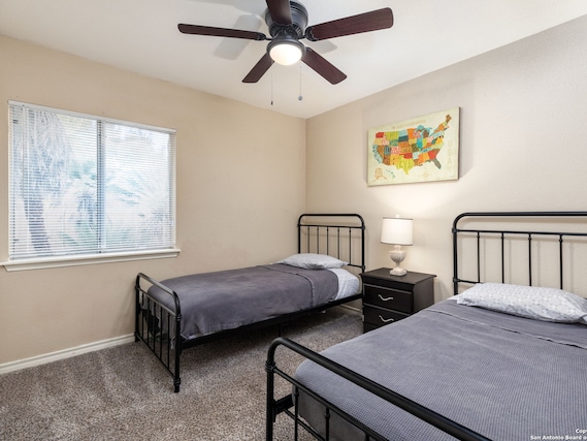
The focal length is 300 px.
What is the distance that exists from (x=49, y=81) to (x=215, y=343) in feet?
8.58

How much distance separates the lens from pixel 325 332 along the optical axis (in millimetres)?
3031

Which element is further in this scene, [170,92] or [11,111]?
[170,92]

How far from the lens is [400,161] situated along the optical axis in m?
3.11

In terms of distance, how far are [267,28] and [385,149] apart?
1.70 m

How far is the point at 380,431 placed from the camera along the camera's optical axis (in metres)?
0.99

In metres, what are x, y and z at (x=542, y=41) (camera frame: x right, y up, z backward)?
(1.84, 1.32, -2.24)

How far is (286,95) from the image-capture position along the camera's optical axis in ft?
11.1

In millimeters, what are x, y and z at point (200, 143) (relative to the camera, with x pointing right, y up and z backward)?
(-1017, 845, -3234)

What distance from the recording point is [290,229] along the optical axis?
411 cm

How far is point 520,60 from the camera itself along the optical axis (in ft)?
7.65

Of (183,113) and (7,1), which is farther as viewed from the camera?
(183,113)

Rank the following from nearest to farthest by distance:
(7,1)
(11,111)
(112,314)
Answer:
(7,1) < (11,111) < (112,314)

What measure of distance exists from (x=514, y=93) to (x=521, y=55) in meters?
0.28

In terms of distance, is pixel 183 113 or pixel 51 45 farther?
pixel 183 113

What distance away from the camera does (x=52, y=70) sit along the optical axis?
94.2 inches

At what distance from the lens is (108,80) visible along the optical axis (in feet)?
8.71

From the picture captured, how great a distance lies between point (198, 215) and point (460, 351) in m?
2.66

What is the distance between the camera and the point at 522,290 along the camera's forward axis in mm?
1984

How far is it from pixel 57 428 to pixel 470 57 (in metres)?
3.95

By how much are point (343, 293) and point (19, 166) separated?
9.84ft

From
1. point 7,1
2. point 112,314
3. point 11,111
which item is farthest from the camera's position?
point 112,314

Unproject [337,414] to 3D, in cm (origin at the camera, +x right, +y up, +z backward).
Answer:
(16, -69, -106)
